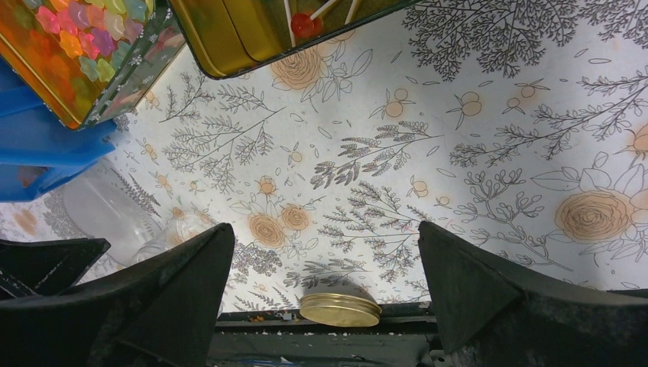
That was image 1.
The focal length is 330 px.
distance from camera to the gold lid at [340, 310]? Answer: Approximately 32.2 cm.
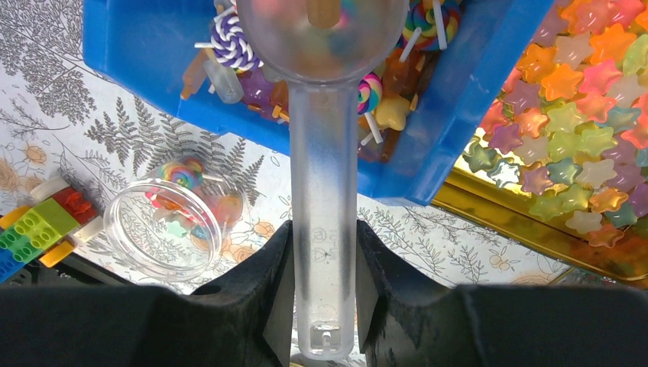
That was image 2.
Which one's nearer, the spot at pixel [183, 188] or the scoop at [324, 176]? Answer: The scoop at [324, 176].
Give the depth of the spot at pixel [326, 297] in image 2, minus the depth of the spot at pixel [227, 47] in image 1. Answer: -6.3 cm.
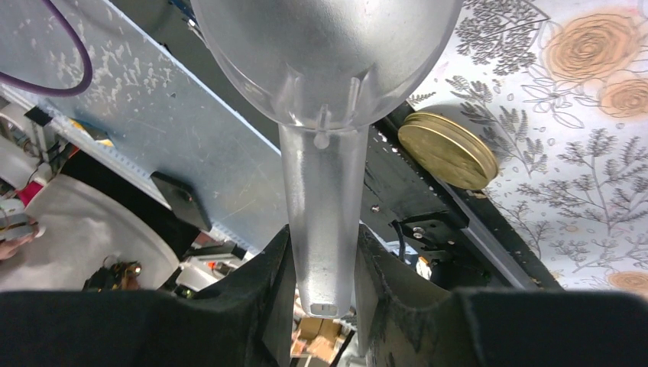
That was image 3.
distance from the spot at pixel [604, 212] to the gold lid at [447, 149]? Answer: Approximately 14.1 cm.
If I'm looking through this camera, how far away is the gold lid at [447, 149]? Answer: Approximately 24.7 cm.
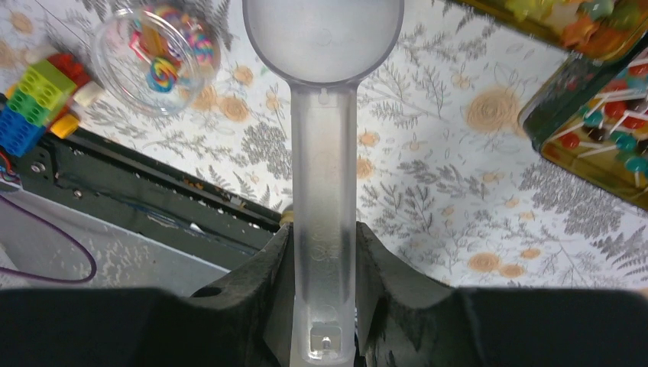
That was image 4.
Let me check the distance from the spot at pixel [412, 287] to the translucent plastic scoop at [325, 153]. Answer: Approximately 6.2 cm.
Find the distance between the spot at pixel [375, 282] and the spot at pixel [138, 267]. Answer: Approximately 59.0 cm.
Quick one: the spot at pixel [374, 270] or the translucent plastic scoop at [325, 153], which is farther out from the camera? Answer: The translucent plastic scoop at [325, 153].
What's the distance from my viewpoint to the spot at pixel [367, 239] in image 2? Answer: Approximately 11.4 cm.
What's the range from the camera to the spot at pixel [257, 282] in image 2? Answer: Approximately 8.0 cm.
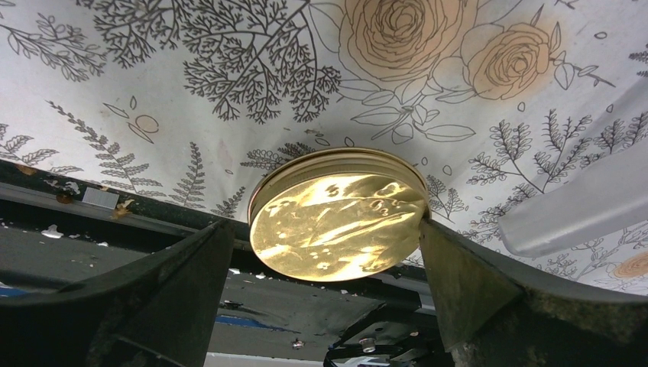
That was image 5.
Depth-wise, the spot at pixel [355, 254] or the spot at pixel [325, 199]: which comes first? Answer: The spot at pixel [325, 199].
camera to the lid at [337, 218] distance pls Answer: Approximately 13.6 cm.
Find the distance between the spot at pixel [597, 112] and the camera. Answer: Approximately 12.9 cm.
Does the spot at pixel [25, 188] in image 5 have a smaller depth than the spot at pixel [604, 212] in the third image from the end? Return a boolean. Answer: True
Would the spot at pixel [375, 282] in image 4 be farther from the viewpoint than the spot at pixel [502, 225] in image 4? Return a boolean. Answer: False
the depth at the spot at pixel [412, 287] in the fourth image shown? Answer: Approximately 7.5 cm.
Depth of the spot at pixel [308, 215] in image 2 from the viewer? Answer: Approximately 11.9 cm.
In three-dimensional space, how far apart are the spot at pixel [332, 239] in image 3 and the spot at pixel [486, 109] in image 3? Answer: Approximately 17.7 cm.
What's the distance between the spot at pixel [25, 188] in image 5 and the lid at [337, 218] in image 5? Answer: Approximately 13.8 cm.
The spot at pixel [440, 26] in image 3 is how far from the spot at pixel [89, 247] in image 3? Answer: Approximately 91.4 cm.
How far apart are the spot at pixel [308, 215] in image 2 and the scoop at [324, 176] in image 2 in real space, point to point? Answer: Approximately 1.6 cm.
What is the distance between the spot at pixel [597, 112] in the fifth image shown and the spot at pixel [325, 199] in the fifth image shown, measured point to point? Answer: Approximately 11.3 cm.
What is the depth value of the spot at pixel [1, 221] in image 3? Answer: Approximately 59.4 cm.
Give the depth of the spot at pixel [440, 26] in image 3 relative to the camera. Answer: Approximately 7.0 cm.
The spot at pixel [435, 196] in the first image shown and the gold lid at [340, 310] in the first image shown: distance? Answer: Approximately 15.3 cm.
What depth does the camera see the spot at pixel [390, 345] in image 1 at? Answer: Approximately 35.0 cm.
